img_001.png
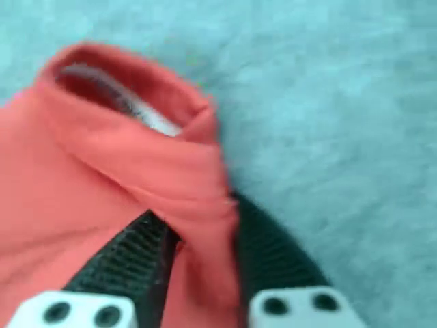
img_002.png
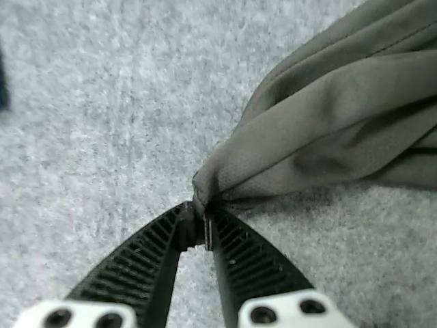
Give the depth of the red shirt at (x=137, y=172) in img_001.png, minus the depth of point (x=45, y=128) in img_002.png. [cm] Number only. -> -4.0
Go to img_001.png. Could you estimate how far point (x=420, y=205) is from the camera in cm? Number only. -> 12.5
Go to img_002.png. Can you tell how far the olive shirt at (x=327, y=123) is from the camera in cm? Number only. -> 11.7
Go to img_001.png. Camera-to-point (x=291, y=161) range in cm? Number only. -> 12.4
